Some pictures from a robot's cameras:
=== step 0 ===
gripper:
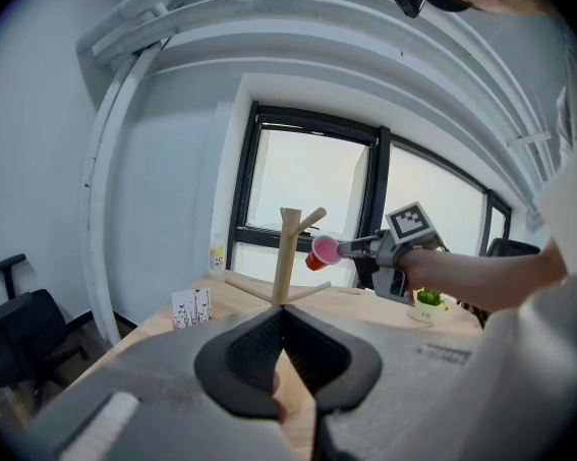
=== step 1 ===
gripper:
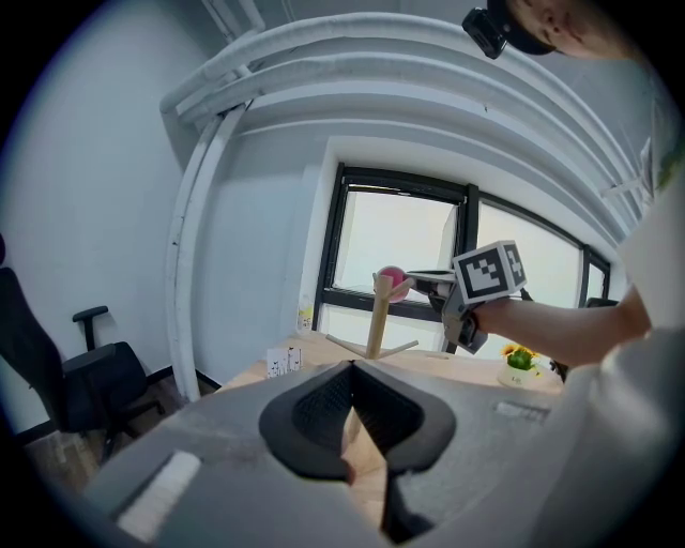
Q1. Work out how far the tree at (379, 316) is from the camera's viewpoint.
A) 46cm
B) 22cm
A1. B) 22cm

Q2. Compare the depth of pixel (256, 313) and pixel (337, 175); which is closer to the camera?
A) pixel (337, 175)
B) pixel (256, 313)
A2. B) pixel (256, 313)

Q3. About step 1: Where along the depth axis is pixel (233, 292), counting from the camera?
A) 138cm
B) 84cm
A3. B) 84cm

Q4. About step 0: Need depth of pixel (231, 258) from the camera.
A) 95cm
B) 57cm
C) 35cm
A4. A) 95cm

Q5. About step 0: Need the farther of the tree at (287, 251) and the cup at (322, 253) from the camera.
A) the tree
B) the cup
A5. B) the cup

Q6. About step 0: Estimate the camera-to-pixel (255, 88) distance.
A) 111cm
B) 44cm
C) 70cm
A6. C) 70cm

